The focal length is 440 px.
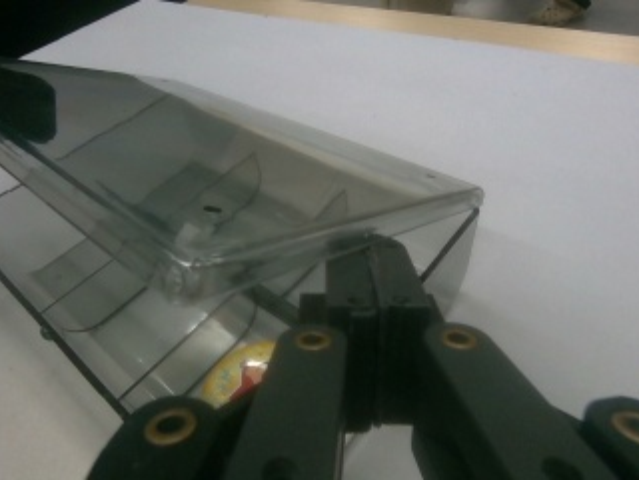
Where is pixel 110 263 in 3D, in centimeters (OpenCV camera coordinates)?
(-10.6, 1.2, 22.0)

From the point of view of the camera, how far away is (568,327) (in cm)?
16.5

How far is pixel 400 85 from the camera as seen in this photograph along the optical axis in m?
0.31

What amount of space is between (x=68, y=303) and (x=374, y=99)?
0.731 feet

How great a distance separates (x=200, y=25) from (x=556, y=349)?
43.4cm

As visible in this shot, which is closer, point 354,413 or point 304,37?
point 354,413

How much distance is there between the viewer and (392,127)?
0.899ft

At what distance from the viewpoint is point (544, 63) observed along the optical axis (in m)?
0.31

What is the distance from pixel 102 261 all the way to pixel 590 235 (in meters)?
0.24

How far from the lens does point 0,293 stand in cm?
21.7

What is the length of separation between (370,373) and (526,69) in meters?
0.30

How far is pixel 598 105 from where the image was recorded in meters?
0.26

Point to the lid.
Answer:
(228, 191)

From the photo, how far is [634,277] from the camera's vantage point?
177mm

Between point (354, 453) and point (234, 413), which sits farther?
point (354, 453)

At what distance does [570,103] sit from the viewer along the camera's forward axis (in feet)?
0.88

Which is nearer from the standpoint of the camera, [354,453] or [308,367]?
[308,367]

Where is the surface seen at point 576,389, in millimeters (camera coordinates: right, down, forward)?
(89, 52, 149)
